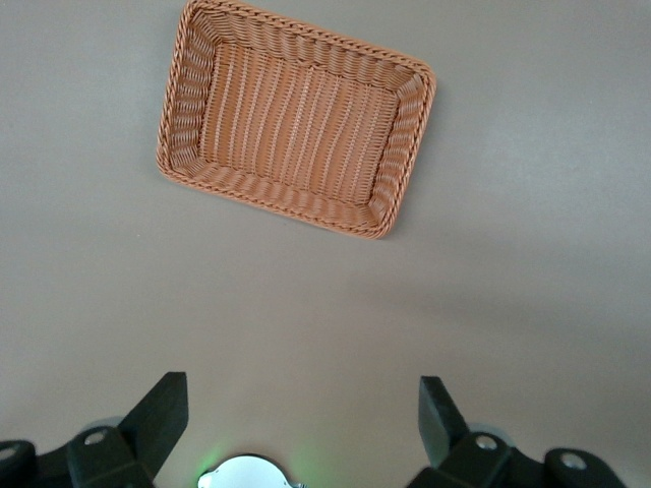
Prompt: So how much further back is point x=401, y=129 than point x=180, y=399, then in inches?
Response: Looks like 16.2 inches.

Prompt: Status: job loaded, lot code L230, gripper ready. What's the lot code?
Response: L230

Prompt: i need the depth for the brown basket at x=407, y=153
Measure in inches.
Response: Close to 20.9 inches.

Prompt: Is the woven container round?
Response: No, it's rectangular.

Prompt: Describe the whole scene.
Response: The camera looks down on a smooth, plain greyish surface with an orange-brown woven basket near the top. Two black gripper fingers reach in from the bottom corners. Between them is part of a white rounded object, with a faint green glow on the surface nearby.

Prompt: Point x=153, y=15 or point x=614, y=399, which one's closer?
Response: Point x=153, y=15 is closest.

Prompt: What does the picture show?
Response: An empty woven basket sits on a plain grey surface, with black gripper fingers and a white rounded object at the bottom edge.

